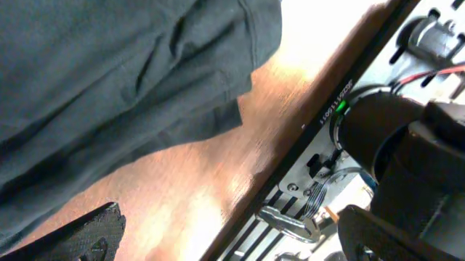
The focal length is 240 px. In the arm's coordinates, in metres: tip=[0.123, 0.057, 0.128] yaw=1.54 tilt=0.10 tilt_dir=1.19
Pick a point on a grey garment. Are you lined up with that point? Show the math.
Grey garment: pixel (125, 71)
Going straight down, the gripper lands at: (218, 107)
Offset right in the picture ≈ -0.075 m
Offset up in the picture ≈ 0.031 m
Picture right, in the arm's axes = (cos(yaw), sin(yaw)) = (cos(1.54), sin(1.54)) = (0.031, 1.000)
Picture up, in the arm's axes = (-sin(yaw), cos(yaw)) = (-1.000, 0.031)
Move = offset right * picture right + offset up * picture up = -0.075 * (0.031, 1.000) + 0.031 * (-1.000, 0.031) = (-0.033, -0.074) m
Target = tip + move = (0.123, 0.057) + (-0.033, -0.074) = (0.090, -0.017) m
Length of the move = sqrt((-0.033)^2 + (-0.074)^2) = 0.081 m
Lined up (within 0.02 m)? 0.081 >= 0.02, so no
